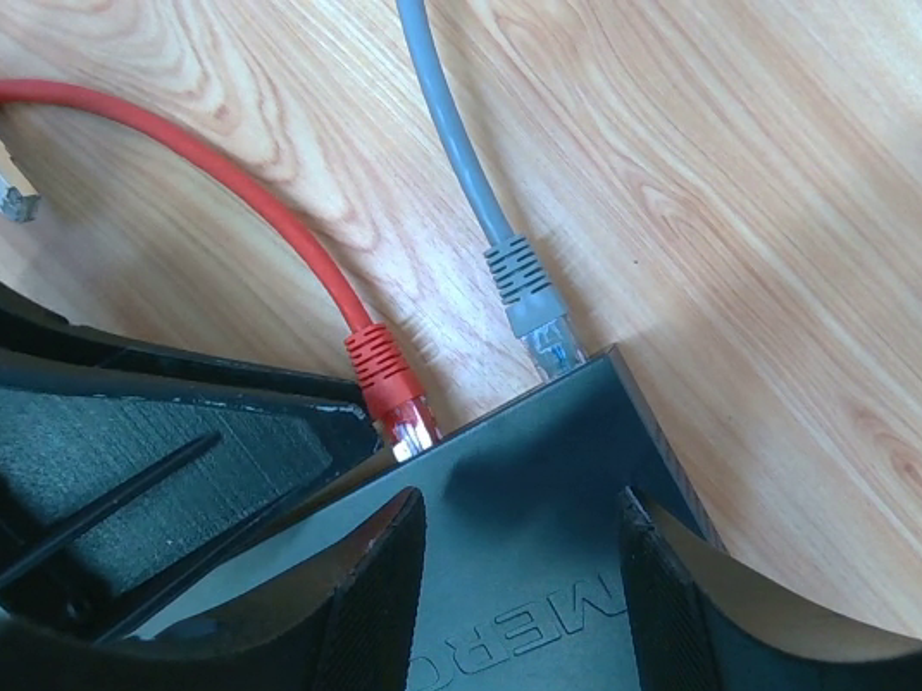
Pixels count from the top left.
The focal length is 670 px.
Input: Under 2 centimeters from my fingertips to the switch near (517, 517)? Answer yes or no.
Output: Yes.
